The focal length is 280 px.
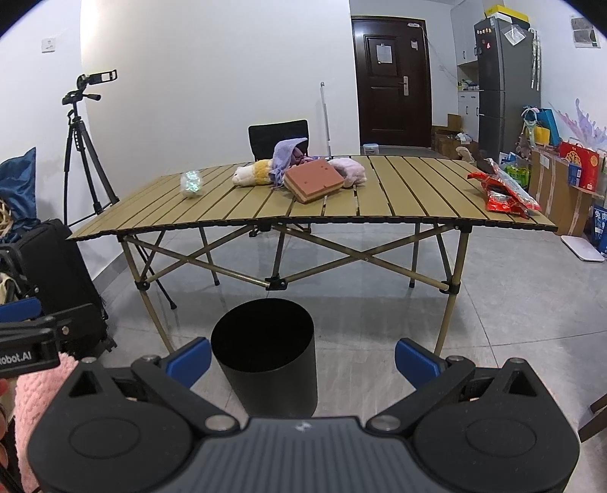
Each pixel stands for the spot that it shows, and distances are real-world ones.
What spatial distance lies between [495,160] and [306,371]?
288.5 cm

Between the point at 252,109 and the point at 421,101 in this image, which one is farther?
the point at 421,101

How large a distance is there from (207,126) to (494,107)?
2740 millimetres

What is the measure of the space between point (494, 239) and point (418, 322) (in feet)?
2.855

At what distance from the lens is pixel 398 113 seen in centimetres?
358.5

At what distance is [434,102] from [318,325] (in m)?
4.164

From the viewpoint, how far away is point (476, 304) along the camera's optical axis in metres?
0.933

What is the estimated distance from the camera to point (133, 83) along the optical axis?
173.7cm

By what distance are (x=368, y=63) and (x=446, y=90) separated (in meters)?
1.261

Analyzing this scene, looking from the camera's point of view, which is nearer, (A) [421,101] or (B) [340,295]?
(B) [340,295]

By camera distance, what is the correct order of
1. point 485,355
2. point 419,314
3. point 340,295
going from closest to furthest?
1. point 485,355
2. point 419,314
3. point 340,295

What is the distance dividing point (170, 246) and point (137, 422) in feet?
5.748

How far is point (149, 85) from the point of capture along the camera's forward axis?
1.752 meters

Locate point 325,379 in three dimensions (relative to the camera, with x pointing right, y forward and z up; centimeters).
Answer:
(5.6, 76.3, -29.8)

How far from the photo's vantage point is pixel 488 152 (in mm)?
2361

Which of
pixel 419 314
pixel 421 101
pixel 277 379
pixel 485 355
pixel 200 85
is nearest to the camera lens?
pixel 277 379

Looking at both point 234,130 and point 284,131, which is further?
point 234,130

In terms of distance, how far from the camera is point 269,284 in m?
0.627

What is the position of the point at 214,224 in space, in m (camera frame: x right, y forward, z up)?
(-0.168, 0.496, 0.092)

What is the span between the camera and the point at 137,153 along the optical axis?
2.132 meters

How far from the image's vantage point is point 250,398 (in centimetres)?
54.5

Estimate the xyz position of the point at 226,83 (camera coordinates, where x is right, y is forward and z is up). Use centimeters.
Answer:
(-60.6, 174.5, 147.3)

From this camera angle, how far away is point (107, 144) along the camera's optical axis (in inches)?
82.32
